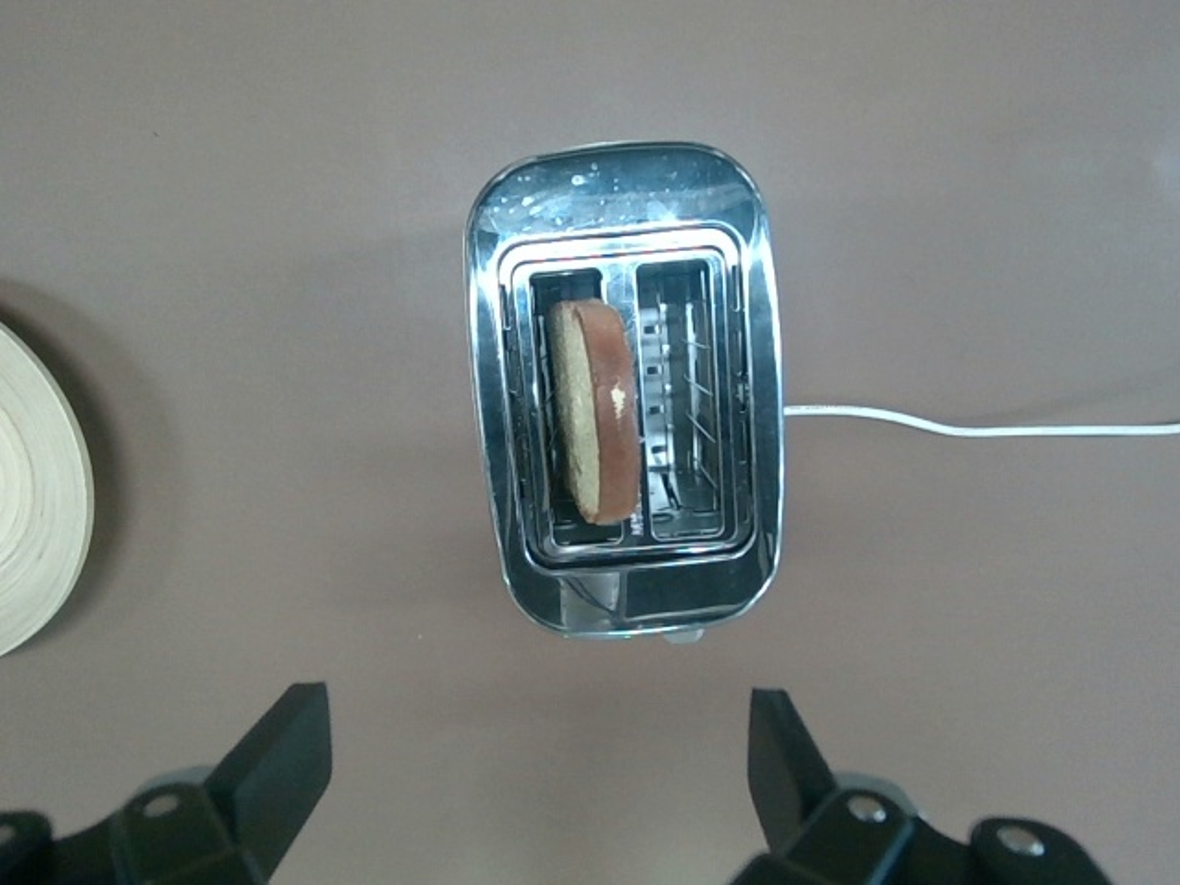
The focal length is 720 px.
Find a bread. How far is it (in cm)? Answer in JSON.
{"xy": [587, 336], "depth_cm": 30.8}
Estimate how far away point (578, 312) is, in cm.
31.5
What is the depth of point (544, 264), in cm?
34.4
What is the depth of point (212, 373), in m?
0.536
